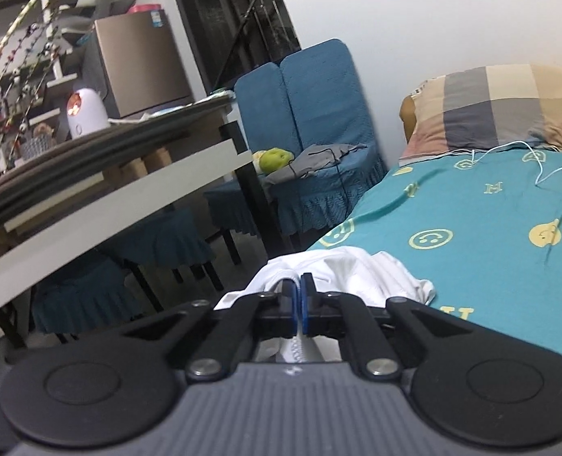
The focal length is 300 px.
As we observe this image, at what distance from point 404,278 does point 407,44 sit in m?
1.117

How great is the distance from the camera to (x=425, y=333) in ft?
0.219

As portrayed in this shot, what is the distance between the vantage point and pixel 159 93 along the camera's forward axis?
1.776 meters

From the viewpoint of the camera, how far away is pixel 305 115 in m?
1.384

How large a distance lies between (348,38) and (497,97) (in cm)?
74.2

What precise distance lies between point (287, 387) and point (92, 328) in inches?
46.57

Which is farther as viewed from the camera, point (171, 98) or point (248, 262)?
point (171, 98)

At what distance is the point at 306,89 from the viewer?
4.363 ft

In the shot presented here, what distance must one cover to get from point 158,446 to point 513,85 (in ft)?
3.578

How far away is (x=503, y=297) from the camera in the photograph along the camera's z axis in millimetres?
282

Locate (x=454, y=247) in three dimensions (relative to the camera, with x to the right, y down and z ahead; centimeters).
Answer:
(26.6, 3.4, 41.3)

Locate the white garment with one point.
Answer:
(355, 273)

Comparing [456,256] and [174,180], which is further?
[174,180]

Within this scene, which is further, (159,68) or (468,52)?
(159,68)

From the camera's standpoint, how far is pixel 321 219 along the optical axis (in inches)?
45.79

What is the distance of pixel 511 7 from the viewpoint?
634mm

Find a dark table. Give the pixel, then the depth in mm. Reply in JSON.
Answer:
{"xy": [99, 168], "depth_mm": 612}

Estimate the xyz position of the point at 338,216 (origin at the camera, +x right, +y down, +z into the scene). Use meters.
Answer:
(0.217, -0.044, 1.123)

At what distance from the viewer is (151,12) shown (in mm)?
1635
